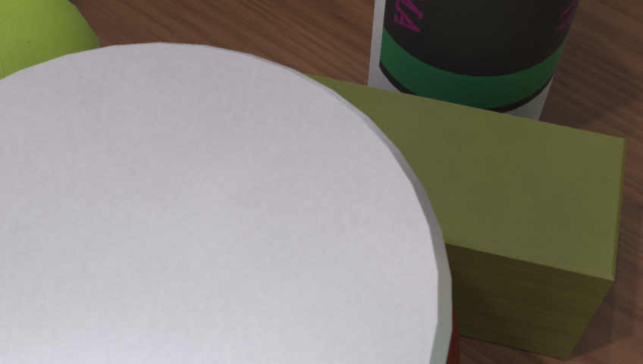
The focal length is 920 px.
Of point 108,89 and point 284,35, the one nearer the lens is point 108,89.
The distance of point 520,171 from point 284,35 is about 11cm.
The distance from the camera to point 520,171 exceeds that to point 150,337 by 11cm.
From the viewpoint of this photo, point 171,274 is 12cm away.
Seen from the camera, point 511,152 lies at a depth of 22cm.
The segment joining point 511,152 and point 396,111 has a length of 3cm.
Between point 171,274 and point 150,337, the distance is 1cm.
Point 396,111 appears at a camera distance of 23cm.
